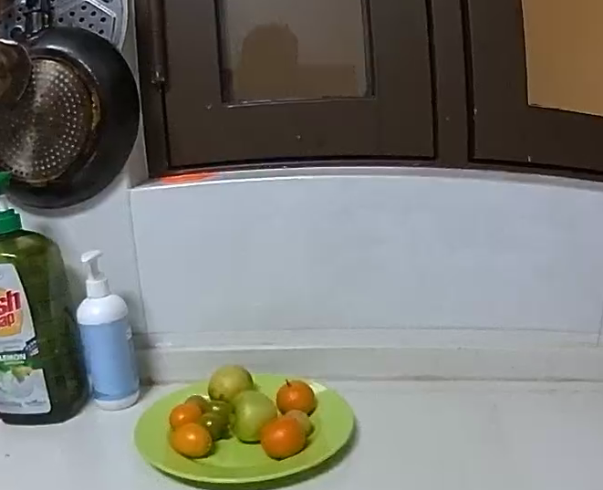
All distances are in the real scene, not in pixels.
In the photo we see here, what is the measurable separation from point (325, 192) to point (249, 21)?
0.850 ft

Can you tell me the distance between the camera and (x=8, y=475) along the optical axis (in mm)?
479

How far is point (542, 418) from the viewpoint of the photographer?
1.862 feet

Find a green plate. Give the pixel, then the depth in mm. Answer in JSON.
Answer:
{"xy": [328, 443], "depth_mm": 498}

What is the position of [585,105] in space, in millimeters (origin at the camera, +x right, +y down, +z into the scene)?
(381, -216, 693)

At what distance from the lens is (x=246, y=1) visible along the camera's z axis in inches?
27.47

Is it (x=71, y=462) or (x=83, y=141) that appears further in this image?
(x=83, y=141)

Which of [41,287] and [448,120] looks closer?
[41,287]

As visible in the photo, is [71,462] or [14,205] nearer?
[71,462]

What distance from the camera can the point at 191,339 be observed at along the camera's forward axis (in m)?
0.694

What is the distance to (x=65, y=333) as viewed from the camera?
59.9cm

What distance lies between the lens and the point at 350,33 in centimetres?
70.2

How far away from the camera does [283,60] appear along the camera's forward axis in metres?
0.712

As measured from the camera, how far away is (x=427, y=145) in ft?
2.319

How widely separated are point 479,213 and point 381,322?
18.0 centimetres

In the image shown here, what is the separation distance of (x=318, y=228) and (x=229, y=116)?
19.0cm

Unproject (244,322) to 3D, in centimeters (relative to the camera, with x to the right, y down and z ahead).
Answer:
(-7.1, 9.5, 68.8)

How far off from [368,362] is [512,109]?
0.382 m
